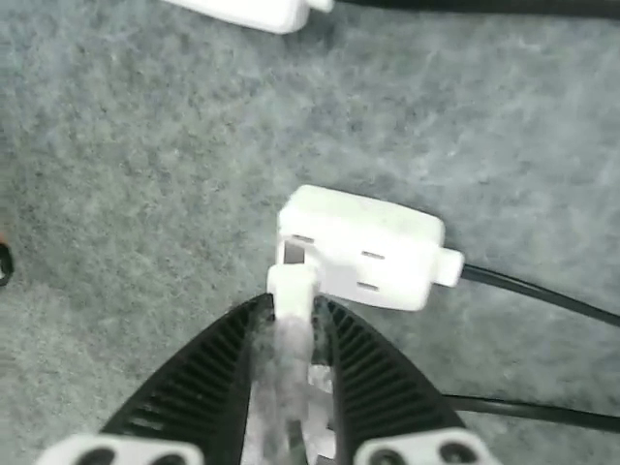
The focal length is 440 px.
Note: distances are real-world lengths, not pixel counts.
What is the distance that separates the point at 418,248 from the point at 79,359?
0.200m

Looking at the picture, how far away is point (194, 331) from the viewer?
0.203 meters

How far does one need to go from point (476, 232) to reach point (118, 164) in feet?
0.449

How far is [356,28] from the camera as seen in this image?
129 mm

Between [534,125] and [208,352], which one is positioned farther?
[534,125]

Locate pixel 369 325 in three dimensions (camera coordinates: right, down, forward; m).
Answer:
(0.014, 0.025, 0.116)

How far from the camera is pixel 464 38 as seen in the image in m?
0.123

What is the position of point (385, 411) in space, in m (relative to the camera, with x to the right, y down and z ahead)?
(0.013, 0.036, 0.088)

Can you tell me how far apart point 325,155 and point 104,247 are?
0.113 metres

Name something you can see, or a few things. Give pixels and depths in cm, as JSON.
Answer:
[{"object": "socket", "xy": [368, 247], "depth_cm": 13.9}, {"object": "plug", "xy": [288, 321], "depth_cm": 11.8}]

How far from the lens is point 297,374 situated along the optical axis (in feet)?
0.370

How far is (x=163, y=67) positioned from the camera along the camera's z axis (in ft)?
0.495

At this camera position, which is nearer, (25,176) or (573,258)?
(573,258)

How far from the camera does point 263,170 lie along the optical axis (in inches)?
6.18

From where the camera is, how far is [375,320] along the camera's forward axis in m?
0.173

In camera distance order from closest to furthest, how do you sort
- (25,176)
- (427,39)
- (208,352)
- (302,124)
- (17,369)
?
(208,352), (427,39), (302,124), (25,176), (17,369)

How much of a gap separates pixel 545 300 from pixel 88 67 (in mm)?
181

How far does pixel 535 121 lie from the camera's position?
0.419 ft
